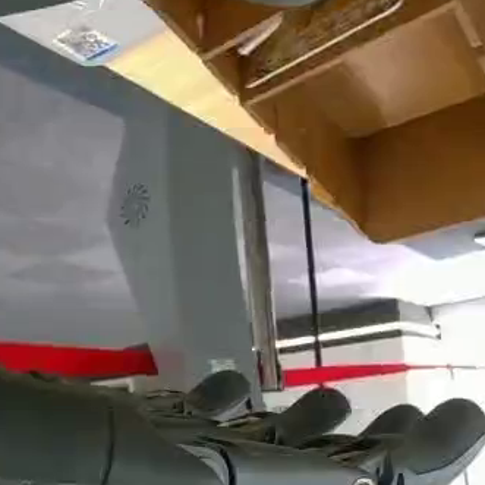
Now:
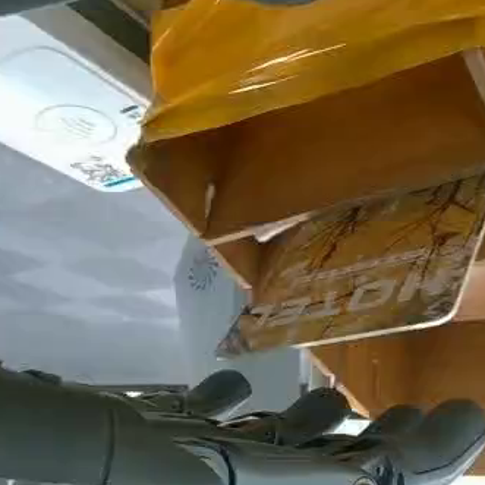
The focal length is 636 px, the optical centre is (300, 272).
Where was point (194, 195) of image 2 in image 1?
[189, 22]
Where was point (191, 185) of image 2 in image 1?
[185, 14]
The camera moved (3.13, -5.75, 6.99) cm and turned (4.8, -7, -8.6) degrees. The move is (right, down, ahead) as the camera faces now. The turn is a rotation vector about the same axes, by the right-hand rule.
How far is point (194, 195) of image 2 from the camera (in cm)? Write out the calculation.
Same point in image 1: (189, 22)
Lens distortion: small
Corrected for the turn = (189, 22) rotated by (-4.8, 7, 8.6) degrees = (303, 76)
Parallax in y = 76 - 195 = -119 px
Pixels from centre = 76 - 272 = -196 px
Depth = (focal length * move down - pixels from centre * move ahead) / parallax = (636 * (-5.75) - (-196) * 6.99) / (-119) = (-3657 - (-1370.04)) / (-119) = -2286.96 / (-119) = 19.2 cm
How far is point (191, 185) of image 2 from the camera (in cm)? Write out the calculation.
Same point in image 1: (185, 14)
Lens distortion: small
Corrected for the turn = (185, 14) rotated by (-4.8, 7, 8.6) degrees = (300, 69)
Parallax in y = 69 - 185 = -116 px
Pixels from centre = 69 - 272 = -203 px
Depth = (focal length * move down - pixels from centre * move ahead) / parallax = (636 * (-5.75) - (-203) * 6.99) / (-116) = (-3657 - (-1418.97)) / (-116) = -2238.03 / (-116) = 19.3 cm
